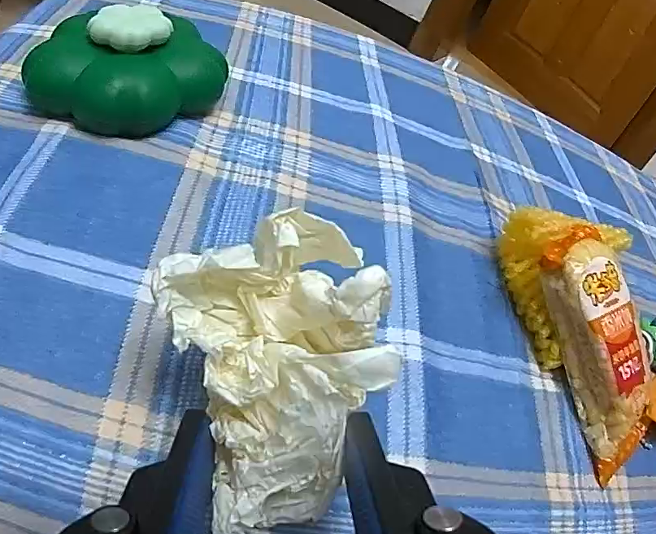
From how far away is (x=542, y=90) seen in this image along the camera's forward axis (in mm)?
1889

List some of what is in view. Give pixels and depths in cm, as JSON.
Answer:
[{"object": "crumpled paper wad", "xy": [280, 361], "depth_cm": 11.2}]

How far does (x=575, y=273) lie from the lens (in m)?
0.179

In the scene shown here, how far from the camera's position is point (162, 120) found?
0.195 meters

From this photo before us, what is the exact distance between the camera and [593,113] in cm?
175.8

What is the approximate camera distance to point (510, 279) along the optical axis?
0.679ft

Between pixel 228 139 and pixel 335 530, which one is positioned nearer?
pixel 335 530

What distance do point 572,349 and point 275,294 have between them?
0.131m

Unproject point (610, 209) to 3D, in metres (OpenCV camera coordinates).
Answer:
(0.202, -0.043, 0.315)

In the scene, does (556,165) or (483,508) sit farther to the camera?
(556,165)

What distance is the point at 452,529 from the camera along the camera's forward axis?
0.072 metres

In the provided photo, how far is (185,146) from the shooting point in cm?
20.1

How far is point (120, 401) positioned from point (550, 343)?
0.163 meters

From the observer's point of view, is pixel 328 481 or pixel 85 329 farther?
pixel 85 329

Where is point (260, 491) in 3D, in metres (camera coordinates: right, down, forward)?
(-0.016, 0.053, 0.111)

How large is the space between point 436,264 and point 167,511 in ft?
0.514

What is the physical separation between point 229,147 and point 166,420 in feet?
0.409

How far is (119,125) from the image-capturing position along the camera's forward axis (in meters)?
0.185
